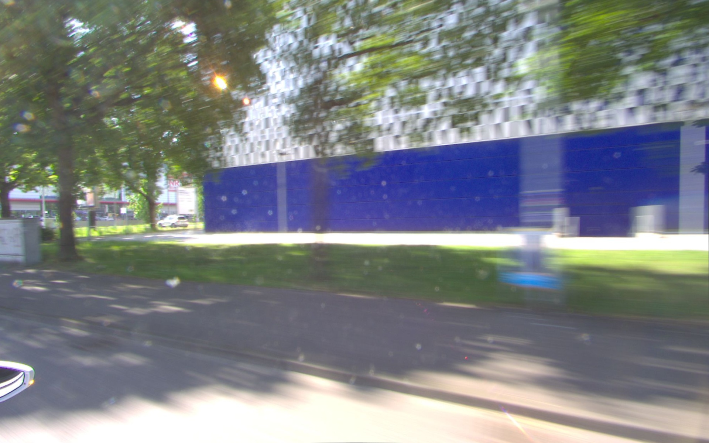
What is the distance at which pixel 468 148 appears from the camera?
65.9ft

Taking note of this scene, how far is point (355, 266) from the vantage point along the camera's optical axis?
998 cm

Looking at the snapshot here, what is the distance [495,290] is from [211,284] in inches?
244

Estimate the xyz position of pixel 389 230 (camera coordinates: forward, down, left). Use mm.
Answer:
(22224, 157, -2110)

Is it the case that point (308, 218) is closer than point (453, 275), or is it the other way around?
point (453, 275)

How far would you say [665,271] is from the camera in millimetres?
8471

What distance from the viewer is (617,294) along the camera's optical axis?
6067mm

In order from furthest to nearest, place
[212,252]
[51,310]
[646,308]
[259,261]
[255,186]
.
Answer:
[255,186], [212,252], [259,261], [51,310], [646,308]

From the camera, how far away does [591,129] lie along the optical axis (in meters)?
7.68

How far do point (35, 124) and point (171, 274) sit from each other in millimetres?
7638

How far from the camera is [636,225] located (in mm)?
16944

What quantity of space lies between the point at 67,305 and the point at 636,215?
21.2 meters

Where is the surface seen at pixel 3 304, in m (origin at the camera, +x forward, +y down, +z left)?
(6.74, 1.37, 6.53)

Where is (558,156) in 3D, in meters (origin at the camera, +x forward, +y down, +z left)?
(18.24, -3.46, -10.25)

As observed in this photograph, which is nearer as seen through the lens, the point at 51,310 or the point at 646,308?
the point at 646,308

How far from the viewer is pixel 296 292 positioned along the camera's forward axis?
7.28 m

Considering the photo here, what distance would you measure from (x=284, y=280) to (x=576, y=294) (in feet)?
19.4

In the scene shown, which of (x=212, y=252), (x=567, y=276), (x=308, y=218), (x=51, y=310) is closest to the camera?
(x=51, y=310)

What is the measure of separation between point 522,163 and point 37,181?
34.7 meters

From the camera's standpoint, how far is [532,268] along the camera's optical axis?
5.49 metres

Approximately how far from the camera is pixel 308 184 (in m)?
24.6

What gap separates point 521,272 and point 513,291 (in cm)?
38

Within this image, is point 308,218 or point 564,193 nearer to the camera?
point 564,193
